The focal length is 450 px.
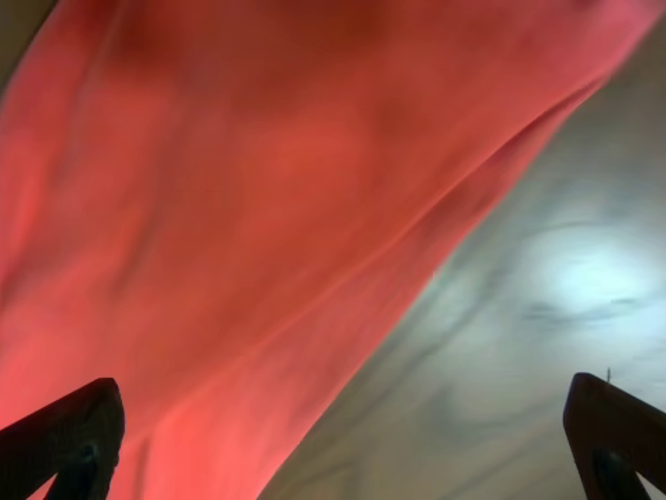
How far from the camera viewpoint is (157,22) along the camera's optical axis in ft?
0.515

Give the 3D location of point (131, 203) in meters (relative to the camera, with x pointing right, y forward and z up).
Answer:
(-0.085, 0.191, 0.020)

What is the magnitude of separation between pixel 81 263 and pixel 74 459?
14.8cm

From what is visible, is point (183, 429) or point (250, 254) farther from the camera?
point (183, 429)

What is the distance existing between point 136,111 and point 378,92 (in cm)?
9.3

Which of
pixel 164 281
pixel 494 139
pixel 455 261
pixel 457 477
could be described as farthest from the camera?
pixel 457 477

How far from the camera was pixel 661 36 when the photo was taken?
5.24 inches

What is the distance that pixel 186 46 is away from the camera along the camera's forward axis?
0.521 ft

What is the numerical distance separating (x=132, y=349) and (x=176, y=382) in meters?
0.028

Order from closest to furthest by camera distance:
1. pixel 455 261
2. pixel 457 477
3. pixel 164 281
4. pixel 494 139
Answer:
pixel 494 139 → pixel 455 261 → pixel 164 281 → pixel 457 477

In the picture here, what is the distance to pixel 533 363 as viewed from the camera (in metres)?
0.192

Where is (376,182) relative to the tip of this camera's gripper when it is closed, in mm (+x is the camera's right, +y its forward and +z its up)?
(15, 74, 60)

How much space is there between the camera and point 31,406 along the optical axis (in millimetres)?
258

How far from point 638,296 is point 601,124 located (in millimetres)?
71

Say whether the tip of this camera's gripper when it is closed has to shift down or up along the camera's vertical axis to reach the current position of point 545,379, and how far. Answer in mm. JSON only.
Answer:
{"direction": "down", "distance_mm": 22}

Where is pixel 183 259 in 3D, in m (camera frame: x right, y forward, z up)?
(-0.065, 0.199, -0.004)

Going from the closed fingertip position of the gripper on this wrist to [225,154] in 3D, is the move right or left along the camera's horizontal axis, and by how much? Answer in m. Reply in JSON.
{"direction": "left", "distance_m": 0.043}

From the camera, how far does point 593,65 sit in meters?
0.139

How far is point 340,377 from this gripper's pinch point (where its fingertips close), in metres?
0.121

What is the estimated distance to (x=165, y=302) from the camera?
0.690 feet

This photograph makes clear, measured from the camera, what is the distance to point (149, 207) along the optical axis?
0.624 ft

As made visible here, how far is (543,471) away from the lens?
0.219 metres

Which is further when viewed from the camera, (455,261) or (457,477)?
(457,477)

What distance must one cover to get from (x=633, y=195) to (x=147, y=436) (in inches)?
10.36

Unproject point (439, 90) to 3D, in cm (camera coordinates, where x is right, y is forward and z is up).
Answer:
(3.6, 15.1, 5.4)

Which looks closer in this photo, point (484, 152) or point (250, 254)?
point (484, 152)

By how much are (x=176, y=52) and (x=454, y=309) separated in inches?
5.71
